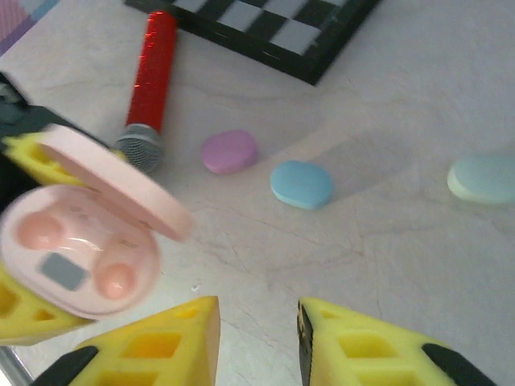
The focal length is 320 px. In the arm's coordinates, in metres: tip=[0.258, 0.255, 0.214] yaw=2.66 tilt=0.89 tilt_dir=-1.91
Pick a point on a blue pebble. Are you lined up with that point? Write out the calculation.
Blue pebble: at (301, 184)
Going straight down, the gripper lands at: (297, 327)
Gap right in the picture ≈ 0.013 m
Gap up in the picture ≈ 0.125 m
Picture right, in the arm's axes = (cos(yaw), sin(yaw)) = (cos(2.66), sin(2.66)) = (-0.886, 0.463)
Picture up, in the arm's axes = (-sin(yaw), cos(yaw)) = (-0.463, -0.886)
Move = gap right × picture right + gap up × picture up = 0.013 × (-0.886, 0.463) + 0.125 × (-0.463, -0.886) = (-0.069, -0.105) m
Target = tip + move = (0.258, 0.255) + (-0.069, -0.105) = (0.189, 0.150) m
Distance to move = √((-0.069)² + (-0.105)²) = 0.126 m
Lined up (within 0.02 m)? 0.126 ≥ 0.02, so no
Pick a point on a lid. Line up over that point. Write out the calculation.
Lid: at (86, 160)
Going straight down, the gripper lands at: (297, 327)
Gap right in the picture ≈ -0.047 m
Gap up in the picture ≈ 0.043 m
Picture right, in the arm's axes = (cos(yaw), sin(yaw)) = (cos(2.66), sin(2.66)) = (-0.886, 0.463)
Picture up, in the arm's axes = (-sin(yaw), cos(yaw)) = (-0.463, -0.886)
Move = gap right × picture right + gap up × picture up = -0.047 × (-0.886, 0.463) + 0.043 × (-0.463, -0.886) = (0.022, -0.060) m
Target = tip + move = (0.258, 0.255) + (0.022, -0.060) = (0.280, 0.195) m
Distance to move = √(0.022² + (-0.060)²) = 0.064 m
Lined up before moving (within 0.02 m)? 0.064 ≥ 0.02, so no
